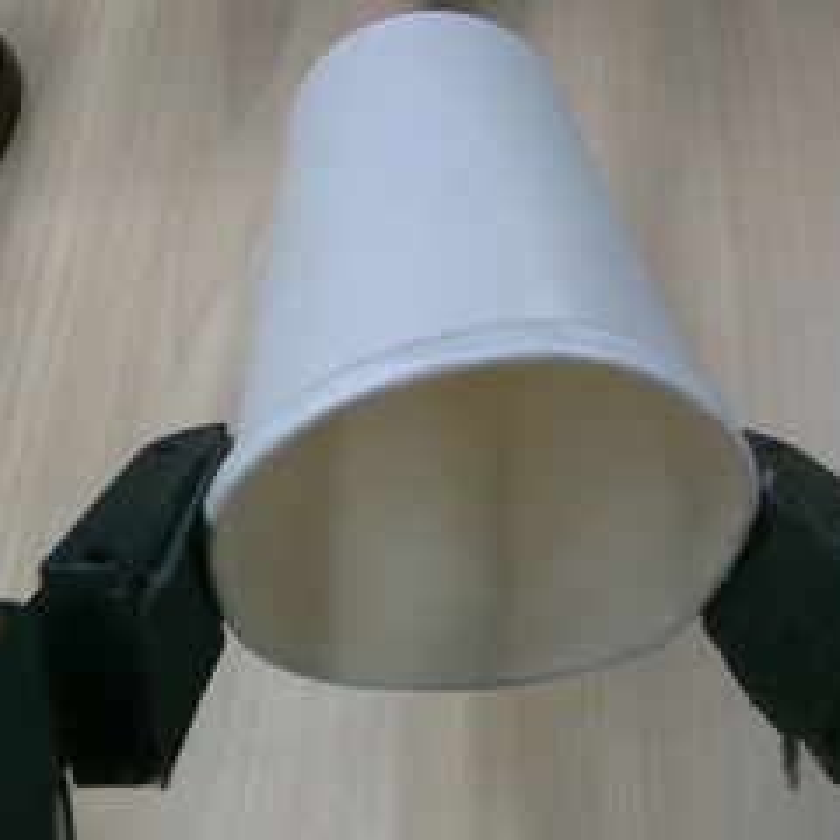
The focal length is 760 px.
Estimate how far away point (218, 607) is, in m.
0.083
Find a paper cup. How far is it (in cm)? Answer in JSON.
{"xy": [484, 498], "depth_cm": 7.5}
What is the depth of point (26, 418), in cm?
21.6
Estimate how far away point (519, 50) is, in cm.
10.7
